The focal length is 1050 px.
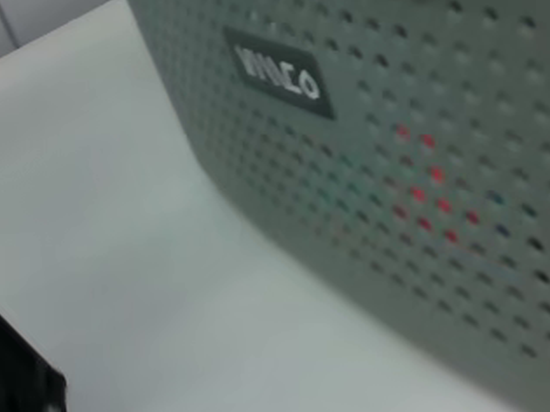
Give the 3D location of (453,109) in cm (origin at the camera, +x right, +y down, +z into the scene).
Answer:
(4.1, -2.2, 24.8)

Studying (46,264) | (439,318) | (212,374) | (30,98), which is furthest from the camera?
(30,98)

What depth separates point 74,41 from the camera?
66.2 centimetres

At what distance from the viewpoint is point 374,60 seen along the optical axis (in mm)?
262

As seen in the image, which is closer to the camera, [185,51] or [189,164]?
[185,51]

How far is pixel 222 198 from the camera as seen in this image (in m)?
0.46

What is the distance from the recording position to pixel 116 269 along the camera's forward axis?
0.44 metres

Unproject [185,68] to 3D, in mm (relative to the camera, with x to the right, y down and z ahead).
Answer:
(-33, -51, 388)

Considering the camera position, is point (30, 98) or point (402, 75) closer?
point (402, 75)

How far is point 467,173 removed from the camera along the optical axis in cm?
25.9

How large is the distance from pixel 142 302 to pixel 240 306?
45 millimetres

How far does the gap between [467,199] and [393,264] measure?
0.06m

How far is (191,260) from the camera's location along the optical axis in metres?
0.43

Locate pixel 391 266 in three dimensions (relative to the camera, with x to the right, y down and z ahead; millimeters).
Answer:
(35, 18, 322)

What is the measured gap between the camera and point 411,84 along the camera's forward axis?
0.839 feet

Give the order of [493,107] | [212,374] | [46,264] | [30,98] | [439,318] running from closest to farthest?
[493,107]
[439,318]
[212,374]
[46,264]
[30,98]

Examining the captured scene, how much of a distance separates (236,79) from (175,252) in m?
0.12

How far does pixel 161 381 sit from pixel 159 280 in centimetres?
6.0

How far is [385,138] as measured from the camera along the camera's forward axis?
28.0 centimetres

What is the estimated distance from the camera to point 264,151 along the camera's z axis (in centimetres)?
35.9

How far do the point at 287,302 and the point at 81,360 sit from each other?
0.08 meters

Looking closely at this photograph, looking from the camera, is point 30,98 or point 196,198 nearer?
point 196,198

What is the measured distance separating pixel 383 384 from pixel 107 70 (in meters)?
0.33
